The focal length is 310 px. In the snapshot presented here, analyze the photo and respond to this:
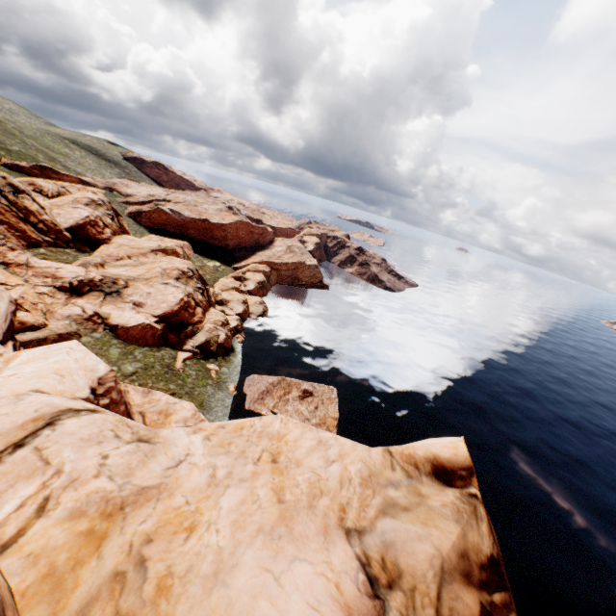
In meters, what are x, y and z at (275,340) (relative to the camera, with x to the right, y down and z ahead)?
(-5.86, 5.86, 55.94)

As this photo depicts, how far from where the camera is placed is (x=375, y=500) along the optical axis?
1012cm

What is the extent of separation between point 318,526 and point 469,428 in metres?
48.2

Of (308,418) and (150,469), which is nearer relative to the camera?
(150,469)

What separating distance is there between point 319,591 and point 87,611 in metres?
4.80

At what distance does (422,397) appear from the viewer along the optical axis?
52375 mm

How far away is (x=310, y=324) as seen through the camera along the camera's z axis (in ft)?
215

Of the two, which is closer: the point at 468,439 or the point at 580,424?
the point at 468,439

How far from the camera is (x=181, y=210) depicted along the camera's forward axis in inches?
3022

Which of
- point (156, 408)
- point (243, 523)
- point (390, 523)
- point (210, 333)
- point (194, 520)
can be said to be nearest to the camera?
point (194, 520)

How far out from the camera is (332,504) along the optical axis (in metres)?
9.48

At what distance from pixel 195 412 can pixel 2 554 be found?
2528 cm

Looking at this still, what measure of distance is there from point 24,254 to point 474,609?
178ft

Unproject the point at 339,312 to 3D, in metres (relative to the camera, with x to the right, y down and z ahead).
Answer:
(7.74, 1.07, 76.25)

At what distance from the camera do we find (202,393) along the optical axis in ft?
123

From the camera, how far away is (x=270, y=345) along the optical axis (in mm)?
54031

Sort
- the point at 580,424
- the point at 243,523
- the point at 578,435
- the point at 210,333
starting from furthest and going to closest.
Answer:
the point at 580,424
the point at 578,435
the point at 210,333
the point at 243,523

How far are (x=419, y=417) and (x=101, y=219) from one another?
63602mm

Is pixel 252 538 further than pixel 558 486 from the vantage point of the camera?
No

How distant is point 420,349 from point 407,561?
64.6 metres

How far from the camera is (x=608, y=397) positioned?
7494 centimetres

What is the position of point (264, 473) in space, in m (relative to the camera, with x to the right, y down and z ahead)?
(-1.42, 5.35, 9.98)

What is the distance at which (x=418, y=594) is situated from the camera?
324 inches
